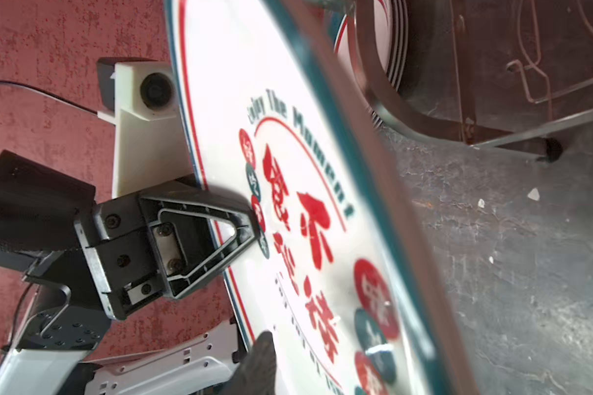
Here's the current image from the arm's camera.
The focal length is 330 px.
In this image, is the lettered plate at (337, 284) less than 0.8 centimetres from the tips of the fingers? Answer yes or no.
no
